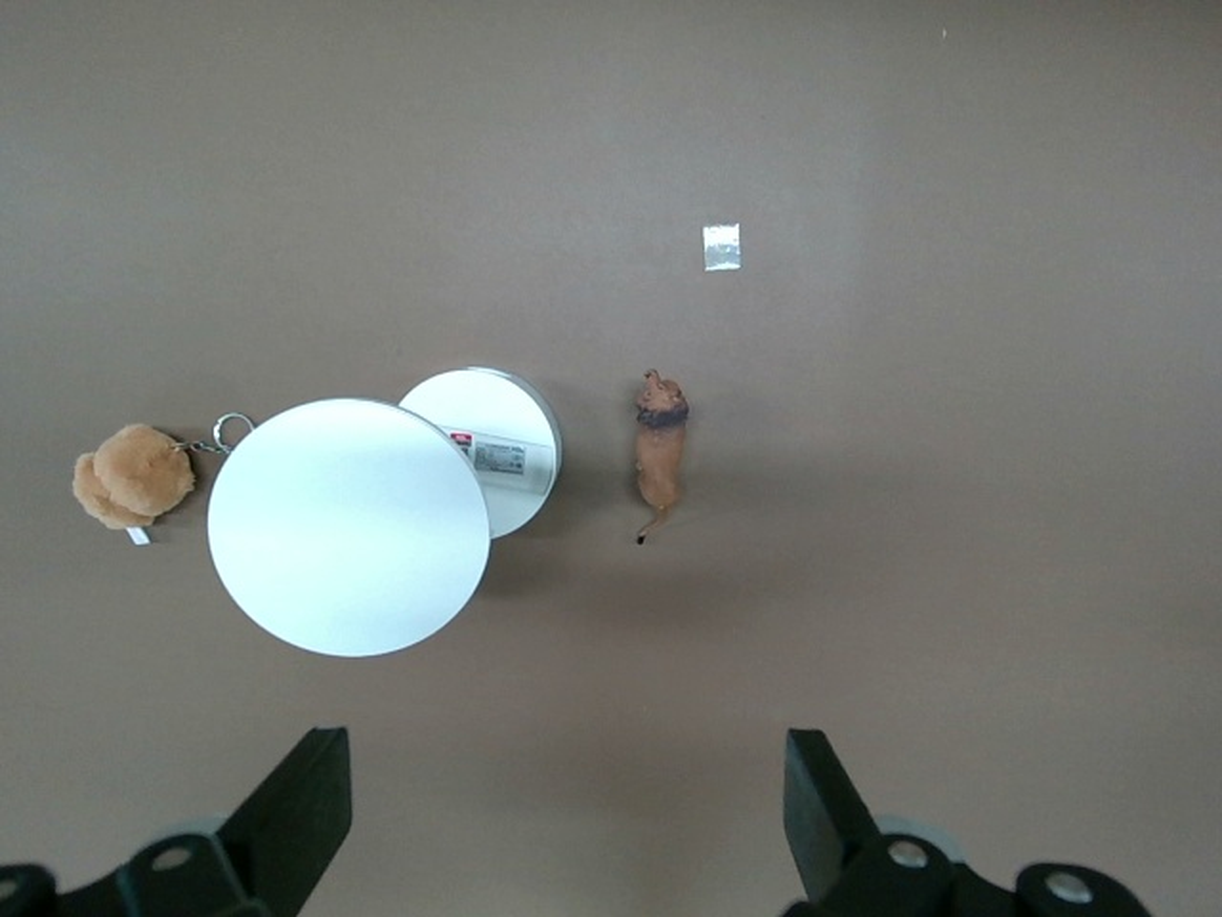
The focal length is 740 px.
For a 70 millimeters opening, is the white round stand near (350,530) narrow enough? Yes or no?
no

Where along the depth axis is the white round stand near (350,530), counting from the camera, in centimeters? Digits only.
31.7

